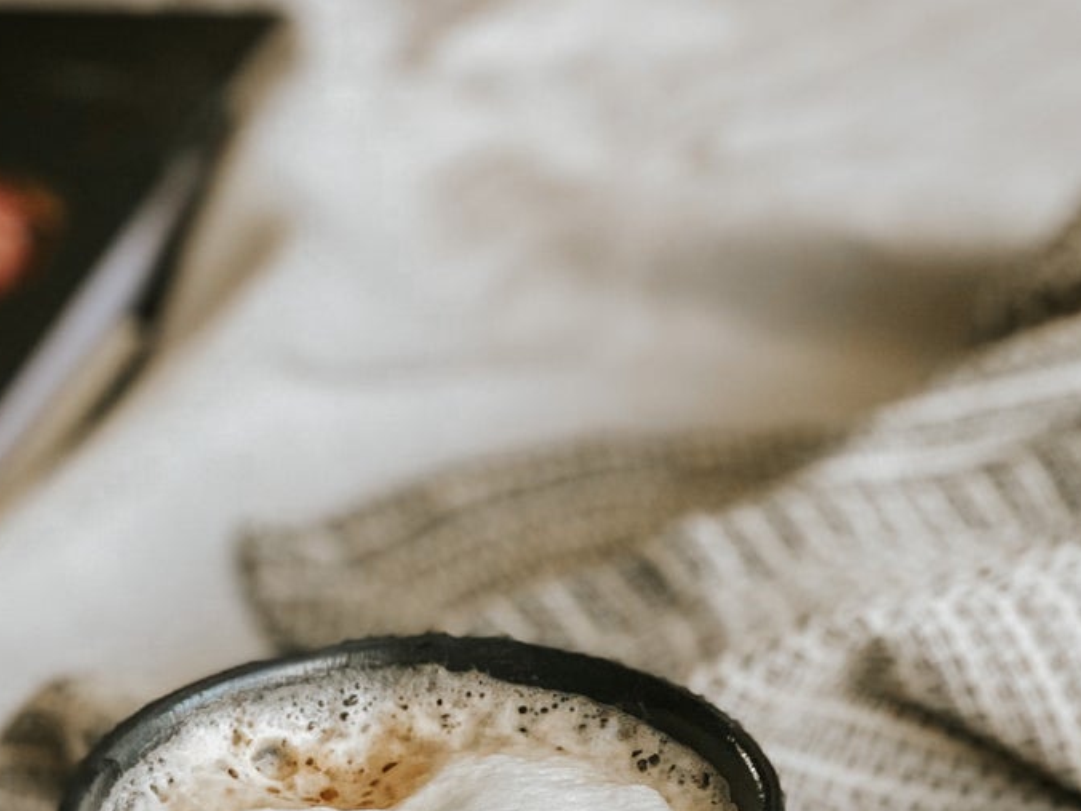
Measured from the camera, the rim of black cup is four hundred sixty millimetres away.
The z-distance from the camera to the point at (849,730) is five hundred forty-six millimetres.
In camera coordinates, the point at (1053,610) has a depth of five hundred forty-six millimetres.
